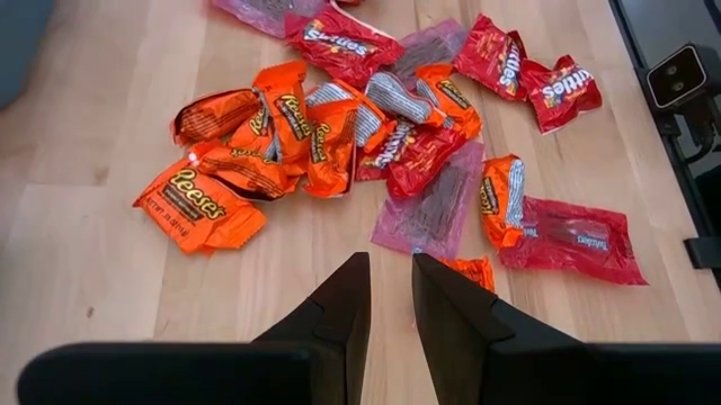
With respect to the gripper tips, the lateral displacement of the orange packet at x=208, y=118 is five inches to the left.
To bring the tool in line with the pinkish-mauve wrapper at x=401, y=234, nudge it right.
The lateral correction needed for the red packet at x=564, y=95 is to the right.
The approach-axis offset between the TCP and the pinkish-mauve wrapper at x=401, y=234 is six inches.
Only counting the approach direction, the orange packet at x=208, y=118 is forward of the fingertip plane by six inches.
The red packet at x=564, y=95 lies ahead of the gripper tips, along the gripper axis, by nine inches.
